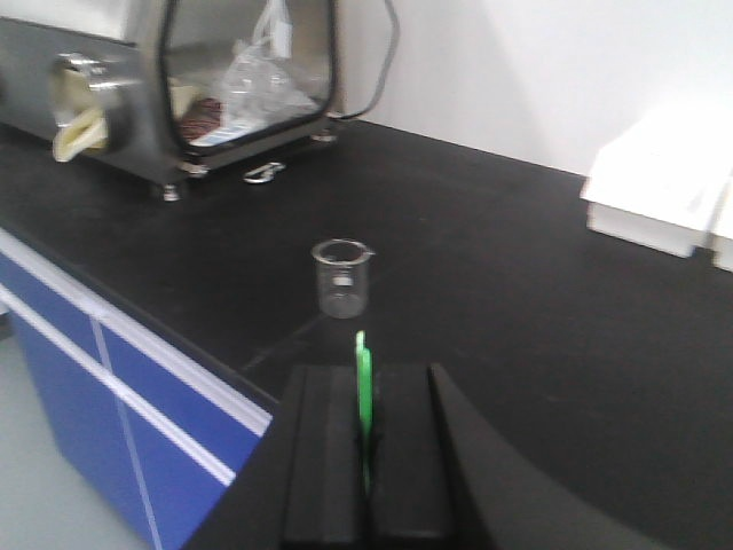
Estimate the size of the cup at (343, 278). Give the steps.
Actual span ≈ 8.7 cm
Endpoints: (343, 240), (343, 317)
Apparent span = 317 − 240 = 77 px
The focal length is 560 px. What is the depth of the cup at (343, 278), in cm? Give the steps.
Distance = focal length × actual span / apparent span = 560 × 8.7 / 77 = 63.3 cm
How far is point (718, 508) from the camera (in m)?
0.43
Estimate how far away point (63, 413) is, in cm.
114.2
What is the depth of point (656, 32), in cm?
86.9
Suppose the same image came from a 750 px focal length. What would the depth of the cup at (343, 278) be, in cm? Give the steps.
Distance = focal length × actual span / apparent span = 750 × 8.7 / 77 = 84.7 cm
